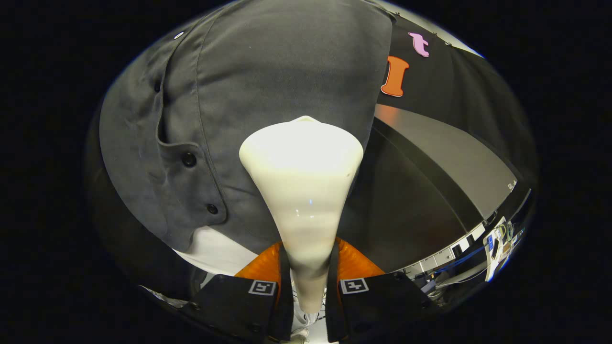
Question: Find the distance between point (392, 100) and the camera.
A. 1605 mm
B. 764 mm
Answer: B

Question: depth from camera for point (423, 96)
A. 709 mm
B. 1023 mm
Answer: A

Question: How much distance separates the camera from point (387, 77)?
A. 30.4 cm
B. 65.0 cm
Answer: B

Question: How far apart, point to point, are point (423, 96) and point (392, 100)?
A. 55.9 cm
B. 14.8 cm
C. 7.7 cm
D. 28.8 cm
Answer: D

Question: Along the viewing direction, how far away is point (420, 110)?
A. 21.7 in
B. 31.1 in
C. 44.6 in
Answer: B

